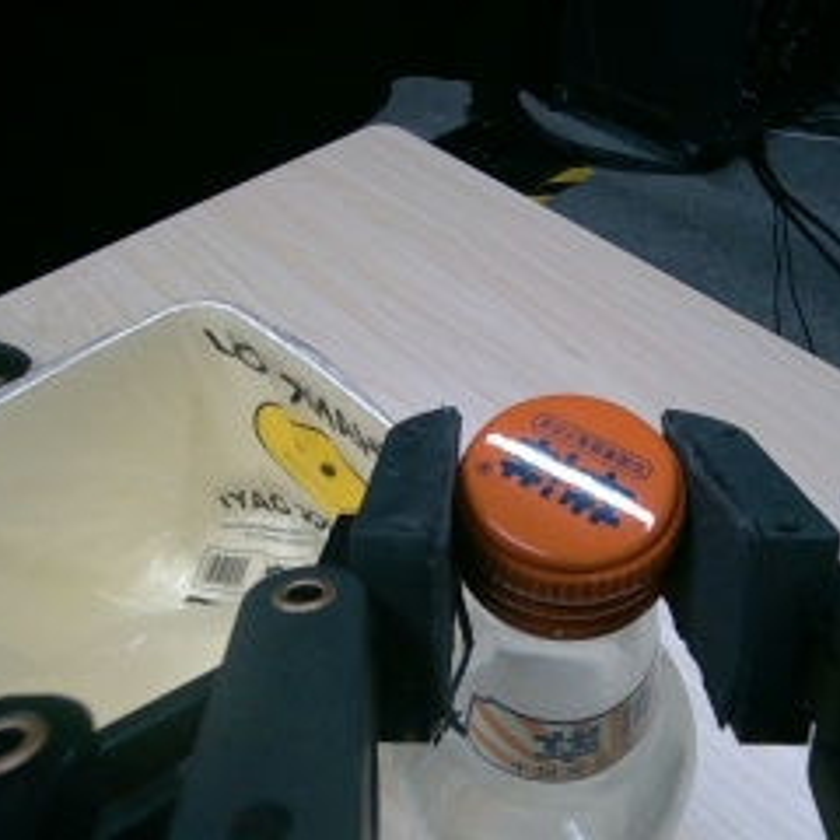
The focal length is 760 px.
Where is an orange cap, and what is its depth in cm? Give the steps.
Position in the image: (572, 477)
Endpoints: (570, 397), (570, 635)
Apparent size = 635 − 397 = 238 px
Actual size ≈ 3.0 cm
Depth = focal length × actual size ÷ apparent size = 760 × 3.0 ÷ 238 = 9.6 cm
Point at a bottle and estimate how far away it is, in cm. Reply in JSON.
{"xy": [561, 761], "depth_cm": 9.6}
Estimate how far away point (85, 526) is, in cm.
35.1
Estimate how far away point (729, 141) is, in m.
1.74
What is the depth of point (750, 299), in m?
1.51
